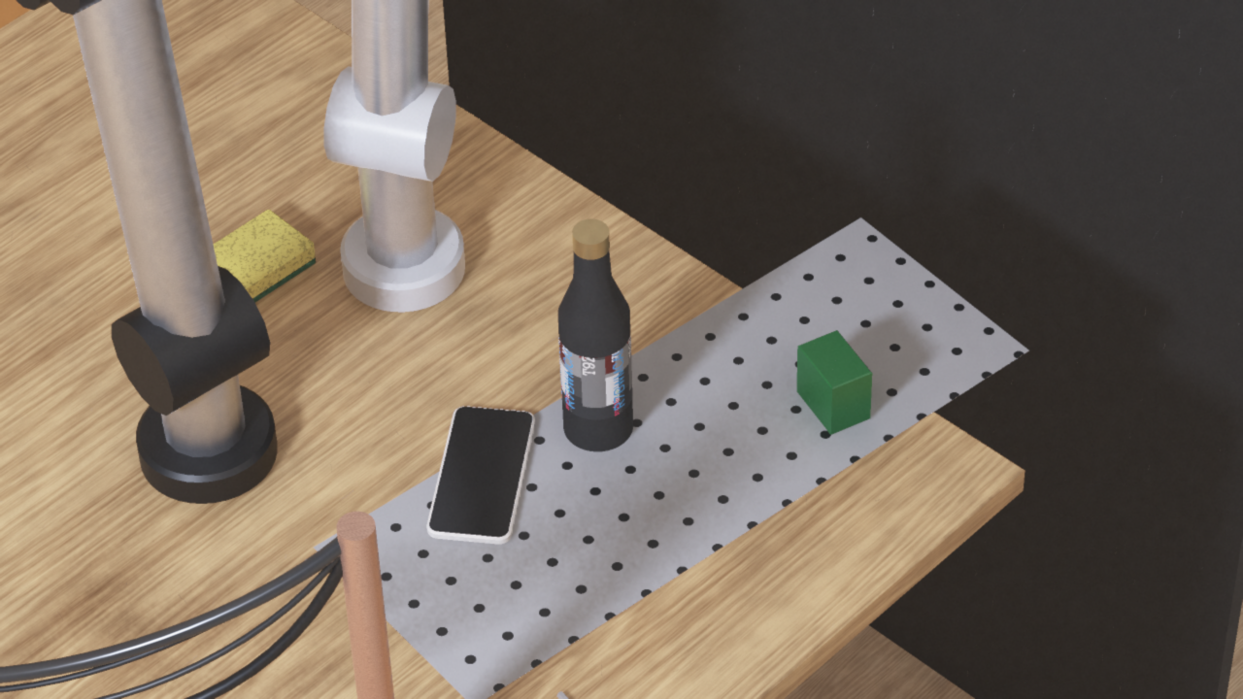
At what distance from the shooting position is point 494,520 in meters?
2.892

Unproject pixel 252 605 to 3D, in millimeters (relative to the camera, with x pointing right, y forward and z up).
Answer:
(-264, 2499, -184)

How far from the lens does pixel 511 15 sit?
3803mm

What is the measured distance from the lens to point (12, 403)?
9.875 ft

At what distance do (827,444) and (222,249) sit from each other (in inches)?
22.64

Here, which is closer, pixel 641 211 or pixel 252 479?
pixel 252 479

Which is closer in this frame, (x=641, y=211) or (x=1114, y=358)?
(x=1114, y=358)

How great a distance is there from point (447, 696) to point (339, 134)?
503 millimetres

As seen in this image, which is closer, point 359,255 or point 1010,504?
point 359,255

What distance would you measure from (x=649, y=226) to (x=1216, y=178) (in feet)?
2.889

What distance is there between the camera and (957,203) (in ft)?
11.196

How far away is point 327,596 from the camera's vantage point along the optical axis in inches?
98.65

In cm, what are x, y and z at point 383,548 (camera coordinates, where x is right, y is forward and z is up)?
(-19.8, 288.5, -16.5)

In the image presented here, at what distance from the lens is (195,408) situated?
2871 mm

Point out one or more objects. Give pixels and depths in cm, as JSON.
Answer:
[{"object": "sponge", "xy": [264, 253], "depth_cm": 309.4}, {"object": "block", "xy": [834, 382], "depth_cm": 292.5}]

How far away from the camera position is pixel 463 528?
288.7 cm

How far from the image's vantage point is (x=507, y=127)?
393.8 cm

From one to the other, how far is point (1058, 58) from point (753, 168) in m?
0.527
